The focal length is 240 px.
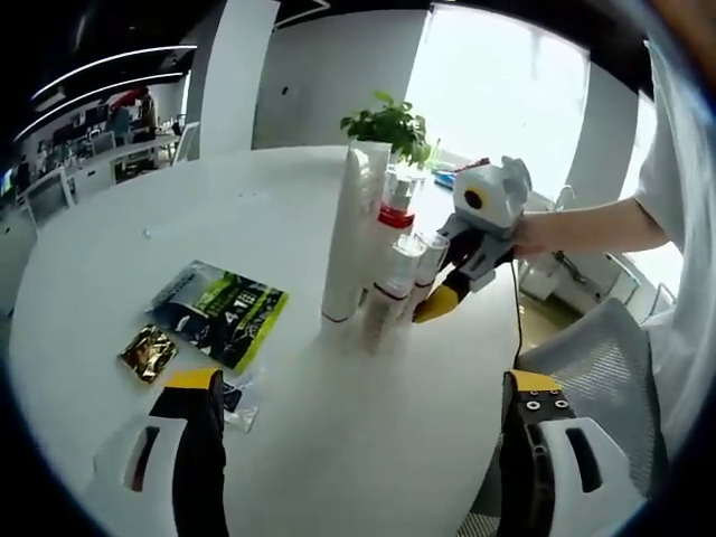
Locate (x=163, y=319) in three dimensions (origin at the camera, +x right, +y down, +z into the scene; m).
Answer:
(-0.224, 0.058, 0.192)

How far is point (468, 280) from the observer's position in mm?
224

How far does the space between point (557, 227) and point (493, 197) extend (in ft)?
0.372

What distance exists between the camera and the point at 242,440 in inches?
5.20

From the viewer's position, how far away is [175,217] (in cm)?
36.5

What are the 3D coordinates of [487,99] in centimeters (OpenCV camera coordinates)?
(119.4, -162.4, 160.2)

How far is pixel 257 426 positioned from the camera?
0.146 meters

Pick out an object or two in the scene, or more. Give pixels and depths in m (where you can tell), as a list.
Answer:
- small gold foil packet [148, 351]
- leafy green plant [387, 123]: 0.799 m
- table [134, 280]

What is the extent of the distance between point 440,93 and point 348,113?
107.3 cm

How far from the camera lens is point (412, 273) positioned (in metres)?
0.182

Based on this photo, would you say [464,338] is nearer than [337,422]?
No

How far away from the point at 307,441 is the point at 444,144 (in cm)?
250.4

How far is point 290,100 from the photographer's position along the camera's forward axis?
2485 mm

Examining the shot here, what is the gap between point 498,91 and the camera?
150.2cm

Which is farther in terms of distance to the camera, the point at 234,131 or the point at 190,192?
the point at 234,131

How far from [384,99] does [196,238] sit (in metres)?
0.934

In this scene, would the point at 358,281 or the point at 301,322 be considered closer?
the point at 358,281

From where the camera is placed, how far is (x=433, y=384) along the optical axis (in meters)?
0.214
